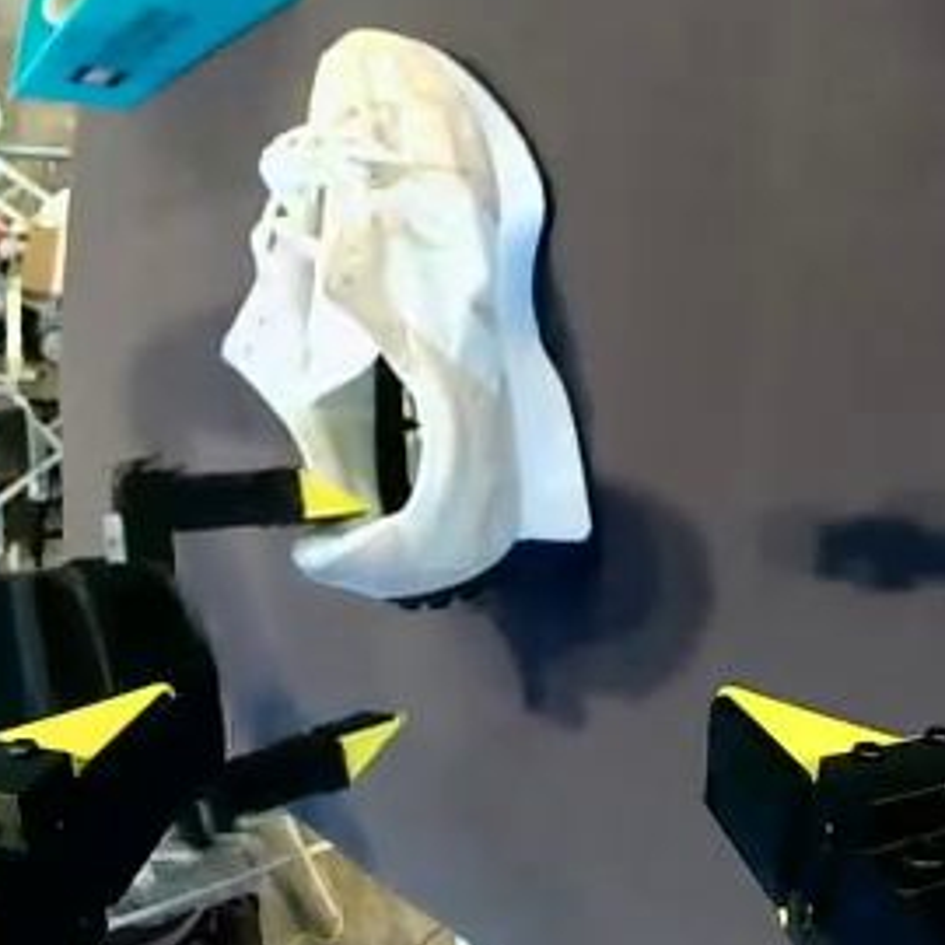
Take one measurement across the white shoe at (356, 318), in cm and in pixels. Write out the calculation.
Physical span ≈ 13.3 cm
Opposite edges: (230, 337), (528, 294)
Apparent span = √((528 − 230)² + (337 − 294)²) = 301 px
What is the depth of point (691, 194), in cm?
28.0
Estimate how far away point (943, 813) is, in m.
0.062
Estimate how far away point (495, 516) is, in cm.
29.1
